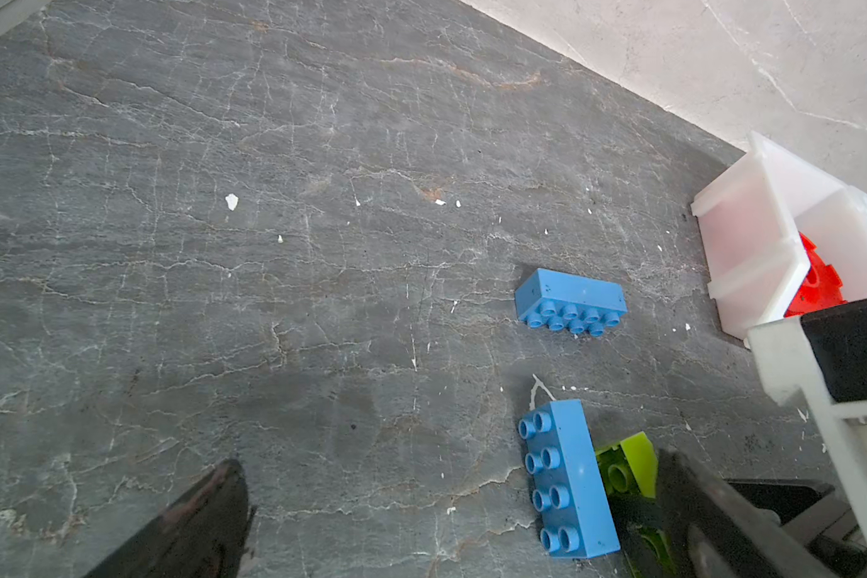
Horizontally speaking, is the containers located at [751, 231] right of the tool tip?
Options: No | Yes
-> Yes
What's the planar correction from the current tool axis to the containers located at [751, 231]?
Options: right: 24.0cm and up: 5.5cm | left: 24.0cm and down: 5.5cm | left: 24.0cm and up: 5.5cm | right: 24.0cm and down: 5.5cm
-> right: 24.0cm and down: 5.5cm
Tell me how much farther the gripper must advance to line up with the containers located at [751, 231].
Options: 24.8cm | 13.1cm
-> 24.8cm
